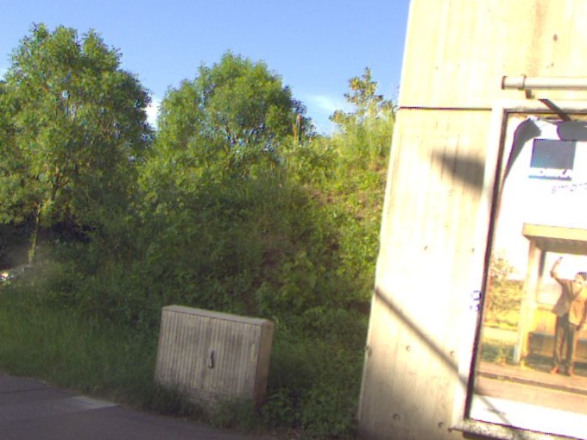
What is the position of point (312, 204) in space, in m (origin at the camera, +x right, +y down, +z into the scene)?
(0.24, -0.22, 13.60)

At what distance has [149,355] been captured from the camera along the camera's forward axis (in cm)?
958

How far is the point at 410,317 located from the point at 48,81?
1876 centimetres

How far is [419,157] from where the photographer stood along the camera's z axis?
315 inches

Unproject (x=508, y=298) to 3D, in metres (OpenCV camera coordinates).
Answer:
(1.74, 0.63, 7.50)

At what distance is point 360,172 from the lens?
1491 centimetres

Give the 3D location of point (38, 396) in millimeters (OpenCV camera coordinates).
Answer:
(-2586, 1723, 8299)

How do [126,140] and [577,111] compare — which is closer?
[577,111]

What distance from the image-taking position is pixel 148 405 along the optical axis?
332 inches

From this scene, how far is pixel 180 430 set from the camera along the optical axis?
7.72m

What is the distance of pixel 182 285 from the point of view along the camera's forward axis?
1180 centimetres

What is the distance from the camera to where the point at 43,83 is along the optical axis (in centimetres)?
2423

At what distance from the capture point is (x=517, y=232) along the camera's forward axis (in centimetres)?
757

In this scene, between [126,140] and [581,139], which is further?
[126,140]

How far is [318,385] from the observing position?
29.1ft

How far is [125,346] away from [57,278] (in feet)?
9.48

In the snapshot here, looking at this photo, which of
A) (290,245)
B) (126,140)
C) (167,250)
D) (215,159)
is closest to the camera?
(290,245)

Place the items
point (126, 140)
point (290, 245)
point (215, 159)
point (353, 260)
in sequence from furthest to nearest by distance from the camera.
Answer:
point (215, 159) → point (126, 140) → point (290, 245) → point (353, 260)

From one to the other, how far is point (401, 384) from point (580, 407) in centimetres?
142

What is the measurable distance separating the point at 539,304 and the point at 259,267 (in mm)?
5280

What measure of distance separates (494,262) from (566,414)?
1288 mm

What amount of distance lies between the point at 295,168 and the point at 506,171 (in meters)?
8.10
